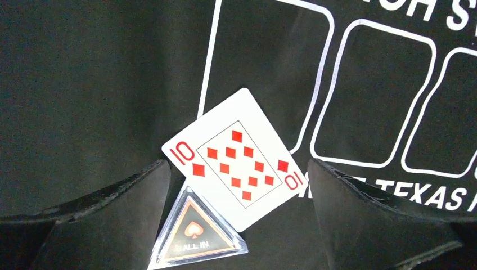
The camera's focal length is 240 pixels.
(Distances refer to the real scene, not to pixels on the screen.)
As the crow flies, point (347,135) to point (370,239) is 10.5 cm.
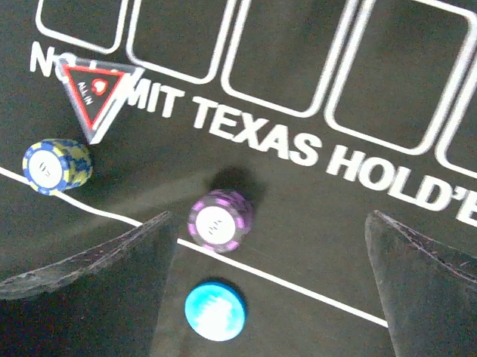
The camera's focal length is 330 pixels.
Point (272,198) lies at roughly 24.2 cm from the camera.
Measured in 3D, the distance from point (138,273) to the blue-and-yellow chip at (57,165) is 17.8 cm.
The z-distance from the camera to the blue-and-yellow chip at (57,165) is 25.3 cm.
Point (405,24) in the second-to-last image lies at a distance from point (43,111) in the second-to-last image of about 22.0 cm.
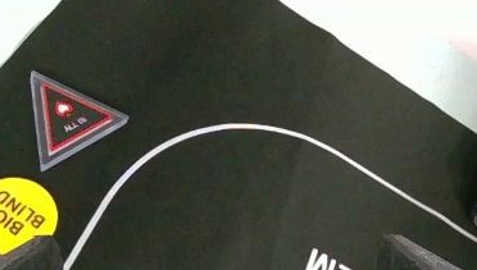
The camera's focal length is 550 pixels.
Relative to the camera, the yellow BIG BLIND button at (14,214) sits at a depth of 33.2 cm.
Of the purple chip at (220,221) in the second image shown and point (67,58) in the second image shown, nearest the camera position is the purple chip at (220,221) in the second image shown.
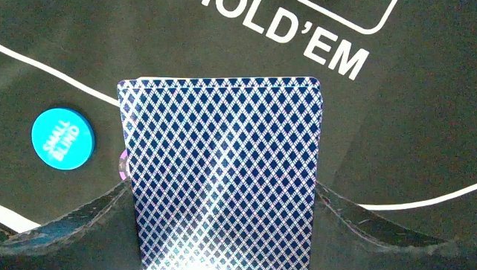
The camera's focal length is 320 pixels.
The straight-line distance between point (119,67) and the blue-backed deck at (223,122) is 16.7 cm.
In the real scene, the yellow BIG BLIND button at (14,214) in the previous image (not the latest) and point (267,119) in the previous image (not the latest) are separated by 21.1 cm, point to point.
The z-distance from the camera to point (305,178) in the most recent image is 10.6 cm.
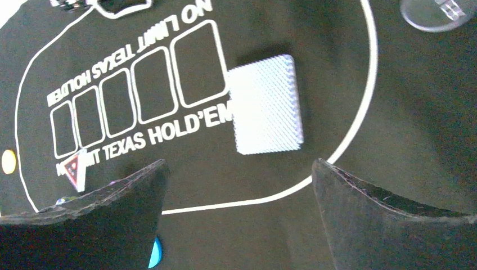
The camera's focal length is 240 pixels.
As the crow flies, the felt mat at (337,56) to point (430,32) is 6.9 cm.
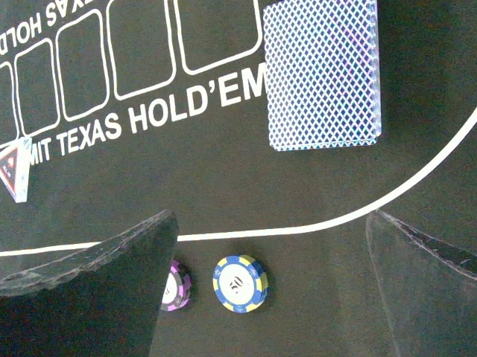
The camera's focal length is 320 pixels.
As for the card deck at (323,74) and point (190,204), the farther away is point (190,204).
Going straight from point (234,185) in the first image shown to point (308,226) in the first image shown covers 7.3 cm.
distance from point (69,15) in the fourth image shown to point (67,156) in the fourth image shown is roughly 10.8 cm
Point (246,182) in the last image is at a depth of 22.8 cm.
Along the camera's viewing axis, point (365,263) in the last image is 18.5 cm out.
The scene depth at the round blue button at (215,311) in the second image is 26.7 cm.
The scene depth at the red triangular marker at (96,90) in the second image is 25.6 cm.
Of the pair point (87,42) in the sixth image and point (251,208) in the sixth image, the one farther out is point (87,42) in the sixth image.
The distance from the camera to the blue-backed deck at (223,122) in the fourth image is 10.3 cm.
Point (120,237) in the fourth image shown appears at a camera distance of 9.9 cm.
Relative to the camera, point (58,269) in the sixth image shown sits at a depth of 8.8 cm.
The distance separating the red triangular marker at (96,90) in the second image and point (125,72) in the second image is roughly 2.8 cm.
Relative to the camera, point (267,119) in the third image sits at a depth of 45.4 cm.
